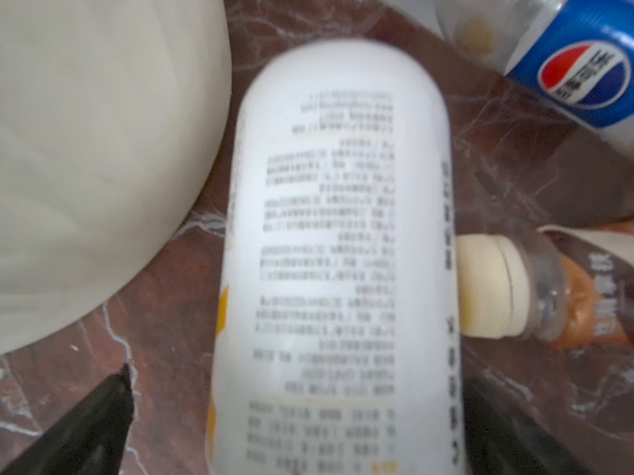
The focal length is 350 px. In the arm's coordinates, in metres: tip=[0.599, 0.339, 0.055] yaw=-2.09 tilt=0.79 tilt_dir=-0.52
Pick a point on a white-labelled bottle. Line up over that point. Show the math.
White-labelled bottle: pixel (336, 412)
Spot straight below the gripper: (286, 391)
Offset right in the image ≈ 0.010 m
Offset up in the image ≈ 0.001 m
Image right, in the arm's axes = (cos(yaw), sin(yaw)) = (cos(-2.09), sin(-2.09)) = (-0.496, -0.868)
Image up, in the arm's axes = (-sin(yaw), cos(yaw)) = (0.868, -0.496)
Move = offset right × image right + offset up × image up = 0.010 × (-0.496, -0.868) + 0.001 × (0.868, -0.496) = (-0.004, -0.009) m
Target = tip + move = (0.599, 0.339) + (-0.004, -0.009) = (0.595, 0.330) m
Length of the move = √((-0.004)² + (-0.009)²) = 0.010 m
Lined up before moving (within 0.02 m)? 0.010 < 0.02, so yes
